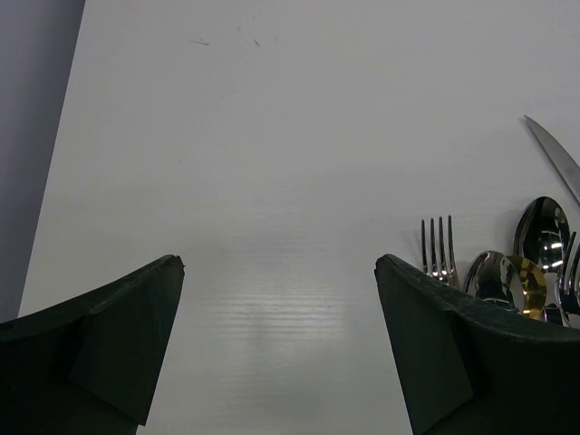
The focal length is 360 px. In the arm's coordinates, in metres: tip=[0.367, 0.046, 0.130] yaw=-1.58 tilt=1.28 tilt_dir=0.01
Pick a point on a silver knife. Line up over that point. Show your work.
Silver knife: pixel (566, 163)
Going straight down, the gripper lands at: (296, 306)
Offset right in the image: about 0.217 m
Offset up in the image: about 0.105 m
Image right, in the arm's axes = (cos(yaw), sin(yaw)) = (cos(-1.58), sin(-1.58)) = (-0.009, -1.000)
Image up, in the arm's axes = (-sin(yaw), cos(yaw)) = (1.000, -0.009)
Move = offset right * image right + offset up * image up = 0.217 * (-0.009, -1.000) + 0.105 * (1.000, -0.009) = (0.103, -0.218) m
Goal = tip + move = (0.367, 0.046) + (0.103, -0.218) = (0.470, -0.172) m
Length of the move = sqrt(0.103^2 + (-0.218)^2) = 0.241 m
Already lined up (within 0.02 m)? 0.241 >= 0.02, so no
